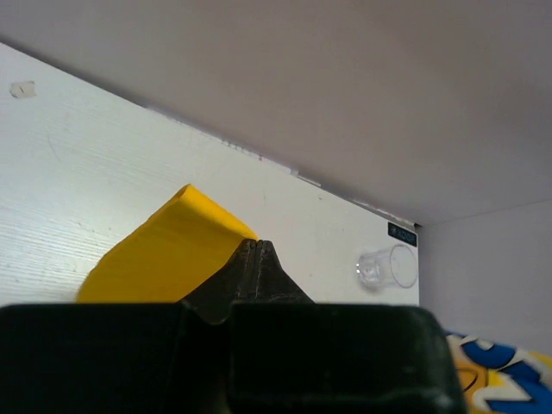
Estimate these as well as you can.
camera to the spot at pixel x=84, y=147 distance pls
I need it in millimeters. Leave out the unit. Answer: 460
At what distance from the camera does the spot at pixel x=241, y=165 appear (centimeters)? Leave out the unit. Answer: 59.6
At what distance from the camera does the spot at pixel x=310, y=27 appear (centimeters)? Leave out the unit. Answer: 36.9
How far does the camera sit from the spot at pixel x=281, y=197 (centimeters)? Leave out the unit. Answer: 62.8
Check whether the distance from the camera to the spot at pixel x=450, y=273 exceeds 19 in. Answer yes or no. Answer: yes
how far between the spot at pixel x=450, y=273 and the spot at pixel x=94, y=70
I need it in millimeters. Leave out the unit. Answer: 808
